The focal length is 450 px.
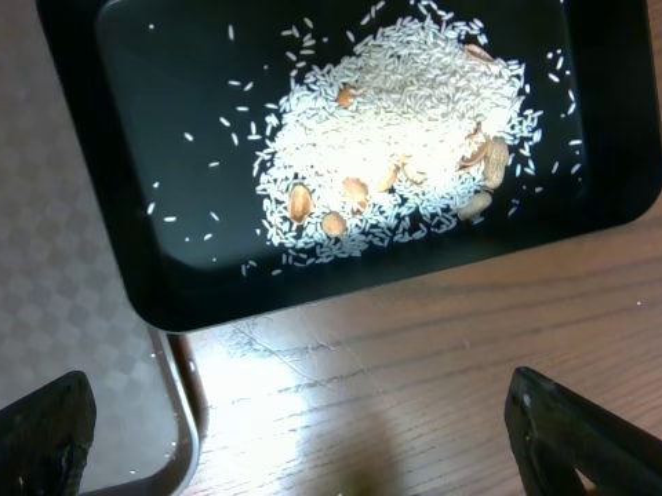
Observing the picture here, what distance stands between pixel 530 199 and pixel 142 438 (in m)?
0.273

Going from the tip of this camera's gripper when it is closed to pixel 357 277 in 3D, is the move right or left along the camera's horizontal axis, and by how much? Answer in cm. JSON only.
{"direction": "right", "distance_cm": 2.3}

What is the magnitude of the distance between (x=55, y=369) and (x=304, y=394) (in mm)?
151

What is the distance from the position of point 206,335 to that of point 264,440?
0.253ft

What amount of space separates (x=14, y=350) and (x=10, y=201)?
0.089 m

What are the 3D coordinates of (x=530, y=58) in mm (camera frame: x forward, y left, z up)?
(254, -109, 104)

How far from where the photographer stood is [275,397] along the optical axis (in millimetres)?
274

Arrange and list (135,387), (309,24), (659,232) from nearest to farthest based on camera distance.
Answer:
(309,24), (135,387), (659,232)

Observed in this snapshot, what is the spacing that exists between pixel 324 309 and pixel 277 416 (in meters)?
0.075

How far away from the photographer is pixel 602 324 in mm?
288

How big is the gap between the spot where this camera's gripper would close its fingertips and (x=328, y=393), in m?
0.191

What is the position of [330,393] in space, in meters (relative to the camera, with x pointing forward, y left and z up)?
(0.277, 0.001, -0.090)

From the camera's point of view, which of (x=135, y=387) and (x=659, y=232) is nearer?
(x=135, y=387)

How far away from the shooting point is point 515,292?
0.279 m

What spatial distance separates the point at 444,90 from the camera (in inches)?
9.83

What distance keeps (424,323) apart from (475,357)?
4.0 centimetres

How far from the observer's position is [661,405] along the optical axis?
30.1cm

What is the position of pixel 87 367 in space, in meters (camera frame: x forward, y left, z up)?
(0.256, 0.146, -0.072)

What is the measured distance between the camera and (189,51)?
0.768 feet

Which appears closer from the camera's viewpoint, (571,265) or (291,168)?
(291,168)

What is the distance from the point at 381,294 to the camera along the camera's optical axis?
270mm

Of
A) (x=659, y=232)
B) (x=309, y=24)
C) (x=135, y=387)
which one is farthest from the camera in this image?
(x=659, y=232)

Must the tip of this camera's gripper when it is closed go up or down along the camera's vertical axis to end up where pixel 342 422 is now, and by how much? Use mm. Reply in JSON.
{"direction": "down", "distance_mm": 75}

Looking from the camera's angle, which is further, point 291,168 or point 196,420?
point 196,420

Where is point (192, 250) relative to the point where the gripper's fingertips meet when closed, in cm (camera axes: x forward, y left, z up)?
(15.7, 7.1, 3.3)

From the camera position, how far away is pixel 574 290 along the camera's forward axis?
282 millimetres

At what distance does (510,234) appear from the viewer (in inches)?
10.22
